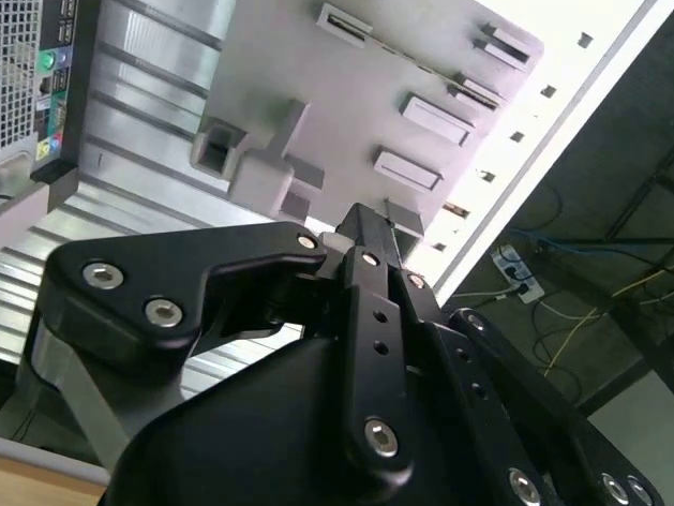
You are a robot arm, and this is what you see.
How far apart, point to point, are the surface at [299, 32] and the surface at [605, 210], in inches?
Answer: 49.7 in.
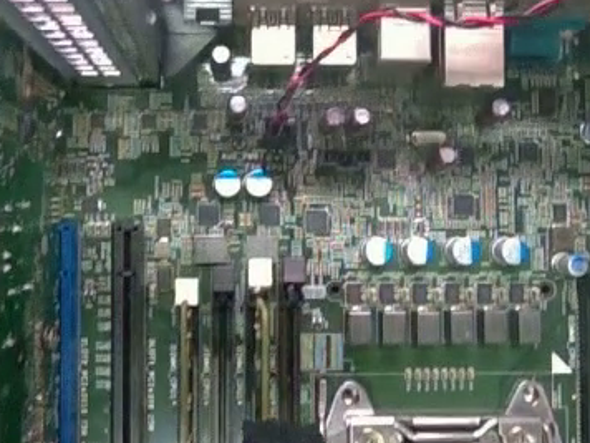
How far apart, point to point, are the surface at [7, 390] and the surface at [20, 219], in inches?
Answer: 1.5 in.
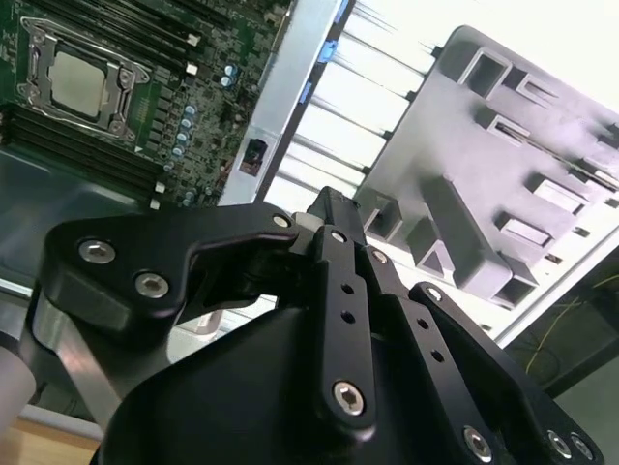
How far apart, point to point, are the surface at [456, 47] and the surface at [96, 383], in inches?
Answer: 13.2 in.
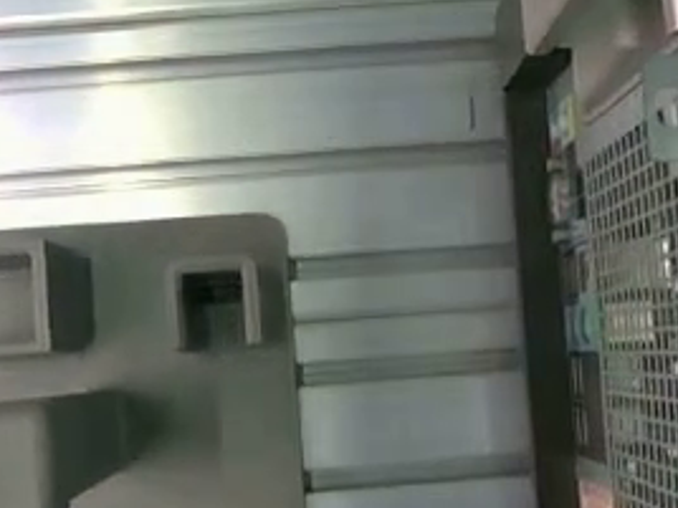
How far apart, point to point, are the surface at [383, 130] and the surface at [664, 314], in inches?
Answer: 6.0 in.
